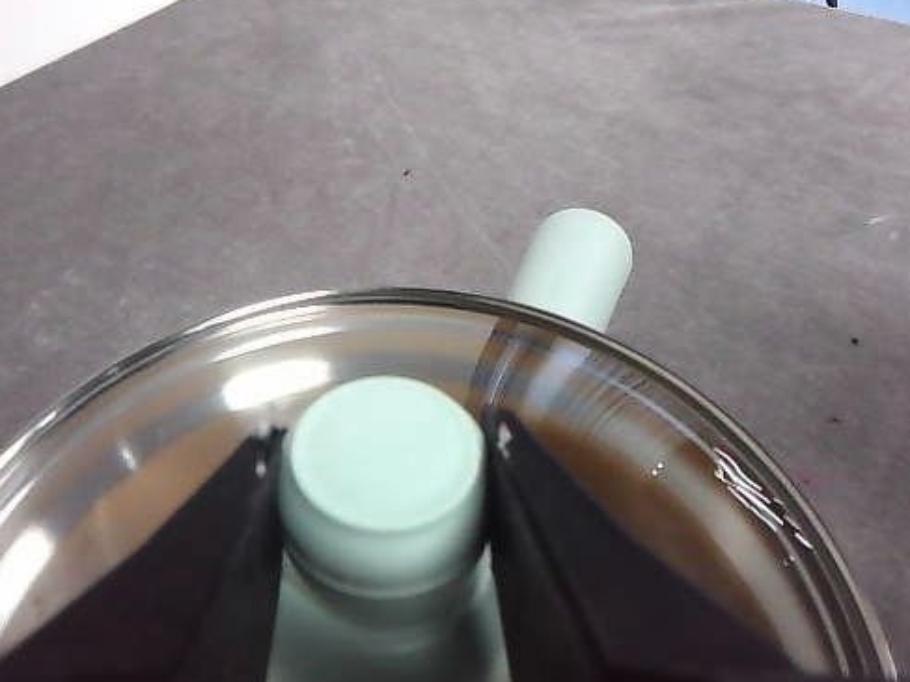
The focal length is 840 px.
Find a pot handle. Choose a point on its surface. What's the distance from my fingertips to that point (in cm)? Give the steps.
Where the fingertips would meet: pixel (391, 446), depth ~ 12.3 cm
Pot handle: pixel (575, 263), depth ~ 24.5 cm
Ahead = object depth - fingertip depth = 24.5 - 12.3 = 12.2 cm
Right of the fingertips ~ 5.4 cm
Down from the fingertips ~ -2.4 cm
Distance = sqrt(ahead**2 + right**2 + down**2) = sqrt(12.2**2 + 5.4**2 + (-2.4)**2) = 13.6 cm
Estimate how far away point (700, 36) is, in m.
0.625
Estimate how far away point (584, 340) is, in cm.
18.3
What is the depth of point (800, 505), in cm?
15.5
